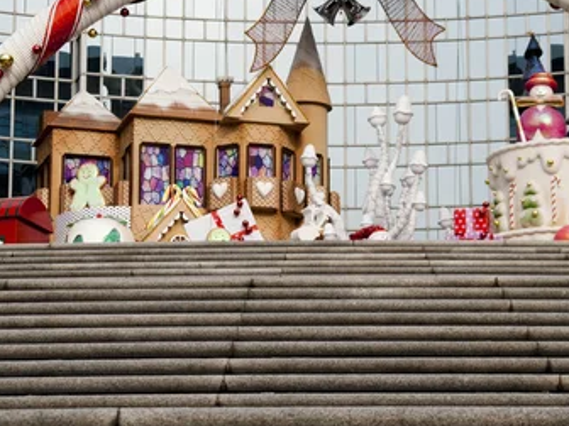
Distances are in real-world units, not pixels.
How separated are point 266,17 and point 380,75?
15.9 metres

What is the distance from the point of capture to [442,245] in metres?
15.2

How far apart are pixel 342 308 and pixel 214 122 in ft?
54.6

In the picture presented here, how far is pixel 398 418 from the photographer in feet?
31.2

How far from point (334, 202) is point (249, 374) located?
753 inches

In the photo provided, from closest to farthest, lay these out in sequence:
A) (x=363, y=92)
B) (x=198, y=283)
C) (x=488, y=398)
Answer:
1. (x=488, y=398)
2. (x=198, y=283)
3. (x=363, y=92)

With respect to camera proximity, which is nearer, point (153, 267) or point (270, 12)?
point (153, 267)

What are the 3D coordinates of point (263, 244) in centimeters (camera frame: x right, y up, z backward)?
(-18, -27, -1529)

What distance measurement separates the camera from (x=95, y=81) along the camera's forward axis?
40762 millimetres

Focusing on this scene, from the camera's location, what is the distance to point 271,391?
1063 centimetres

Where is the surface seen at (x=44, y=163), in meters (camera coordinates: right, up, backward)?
(-3.93, 0.82, -29.18)

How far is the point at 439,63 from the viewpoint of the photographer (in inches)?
1597

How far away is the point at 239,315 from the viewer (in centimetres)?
1207

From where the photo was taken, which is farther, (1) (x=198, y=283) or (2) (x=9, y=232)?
(2) (x=9, y=232)

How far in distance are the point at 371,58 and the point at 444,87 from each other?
1.87 m

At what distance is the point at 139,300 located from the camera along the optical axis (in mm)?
12897

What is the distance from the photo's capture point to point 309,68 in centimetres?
3031

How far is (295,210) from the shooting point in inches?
1128

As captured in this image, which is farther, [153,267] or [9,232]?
[9,232]

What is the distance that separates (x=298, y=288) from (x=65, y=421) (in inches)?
137

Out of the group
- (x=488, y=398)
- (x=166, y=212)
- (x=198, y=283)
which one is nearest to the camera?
(x=488, y=398)

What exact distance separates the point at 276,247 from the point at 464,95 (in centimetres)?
2597

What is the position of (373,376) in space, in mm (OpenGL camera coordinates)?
(541, -993, -10813)
